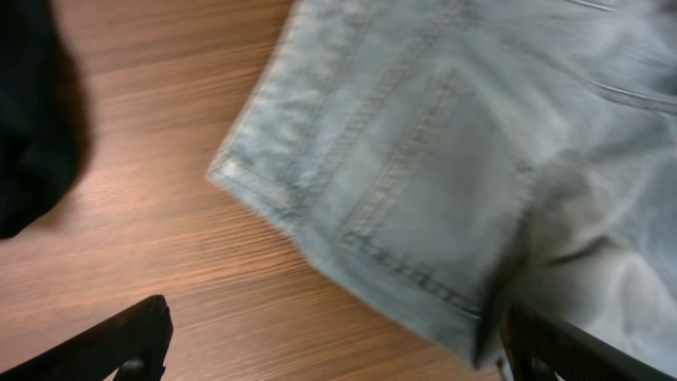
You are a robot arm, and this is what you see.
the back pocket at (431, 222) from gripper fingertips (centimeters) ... 16
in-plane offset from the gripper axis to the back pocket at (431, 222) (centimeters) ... right: 7 / down: 5
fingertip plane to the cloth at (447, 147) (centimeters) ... 16
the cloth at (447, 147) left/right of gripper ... right
